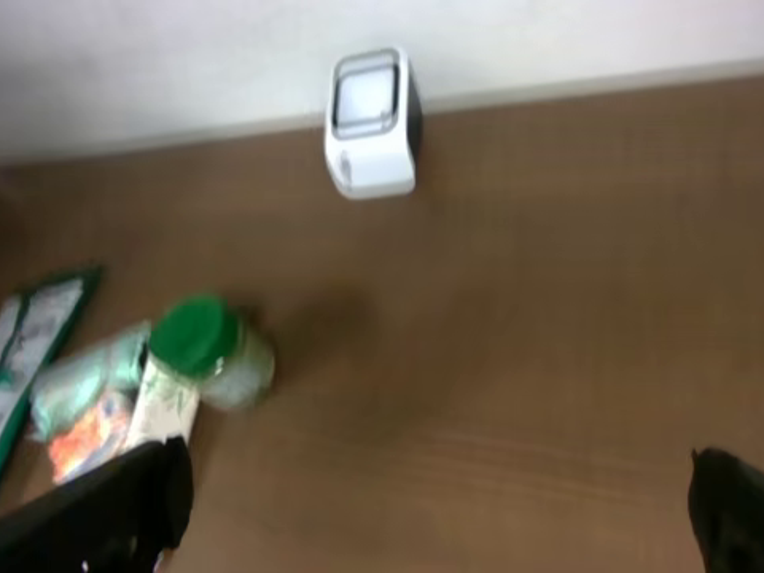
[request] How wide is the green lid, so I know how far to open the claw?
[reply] ~0.059 m
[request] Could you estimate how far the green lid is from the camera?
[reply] ~0.390 m
